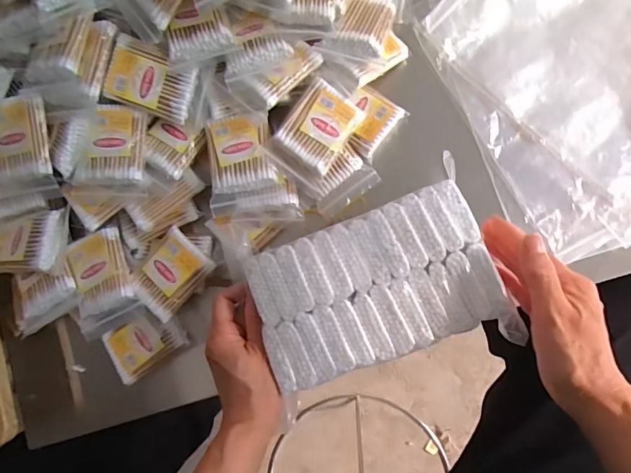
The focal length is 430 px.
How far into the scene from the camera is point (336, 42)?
388 millimetres

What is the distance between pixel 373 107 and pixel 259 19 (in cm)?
12.9

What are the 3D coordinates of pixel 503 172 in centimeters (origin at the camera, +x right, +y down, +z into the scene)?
(17.6, -6.0, 40.6)

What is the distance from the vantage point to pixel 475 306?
32.9cm

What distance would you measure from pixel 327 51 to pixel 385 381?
0.64 m

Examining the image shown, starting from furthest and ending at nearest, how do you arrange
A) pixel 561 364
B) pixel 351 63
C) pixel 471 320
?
pixel 351 63 > pixel 471 320 > pixel 561 364

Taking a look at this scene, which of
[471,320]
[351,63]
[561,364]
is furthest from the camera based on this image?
[351,63]

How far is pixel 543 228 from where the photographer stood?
39.7 cm

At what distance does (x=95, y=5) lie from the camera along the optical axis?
0.37 m

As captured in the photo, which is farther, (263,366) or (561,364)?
(263,366)

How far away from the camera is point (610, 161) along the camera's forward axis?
39.3 centimetres

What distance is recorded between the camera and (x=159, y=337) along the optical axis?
0.41 meters

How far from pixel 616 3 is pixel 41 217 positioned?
1.874 ft

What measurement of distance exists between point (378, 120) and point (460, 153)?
8.7cm

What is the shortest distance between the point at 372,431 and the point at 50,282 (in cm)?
64.1

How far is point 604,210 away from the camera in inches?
15.34

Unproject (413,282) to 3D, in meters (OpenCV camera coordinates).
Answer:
(0.077, 0.036, 0.340)

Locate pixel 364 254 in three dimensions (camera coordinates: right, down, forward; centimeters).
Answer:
(3.9, 1.4, 34.6)

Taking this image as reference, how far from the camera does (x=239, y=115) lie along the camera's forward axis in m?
0.39

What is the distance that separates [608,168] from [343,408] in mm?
629

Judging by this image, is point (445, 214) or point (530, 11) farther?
point (530, 11)

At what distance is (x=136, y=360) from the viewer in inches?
16.29
